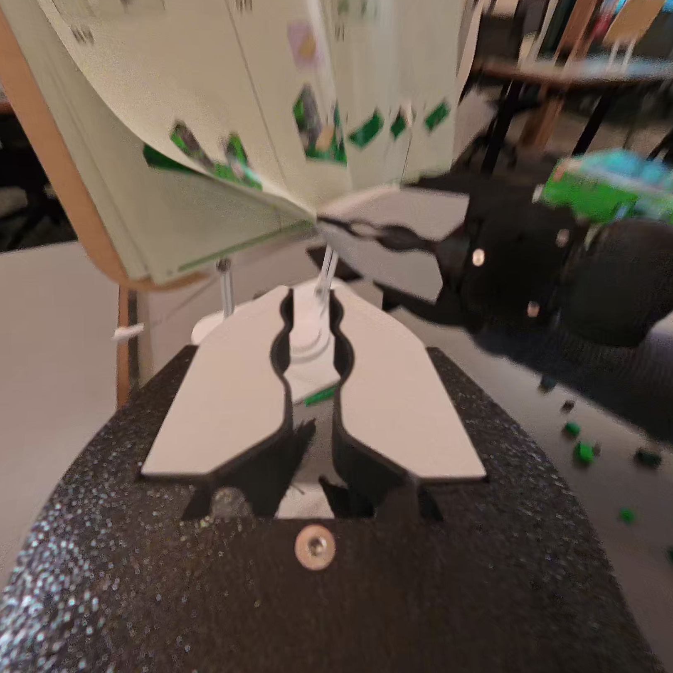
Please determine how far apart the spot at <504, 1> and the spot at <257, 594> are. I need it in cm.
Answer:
546.9 centimeters
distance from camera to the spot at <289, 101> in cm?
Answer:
The depth is 22.3 centimeters.
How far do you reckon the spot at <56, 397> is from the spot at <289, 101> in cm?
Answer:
Around 31.4 centimeters.
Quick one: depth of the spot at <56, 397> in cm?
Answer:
28.4 centimeters, roughly.
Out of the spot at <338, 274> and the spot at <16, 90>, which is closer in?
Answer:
Should be the spot at <16, 90>.
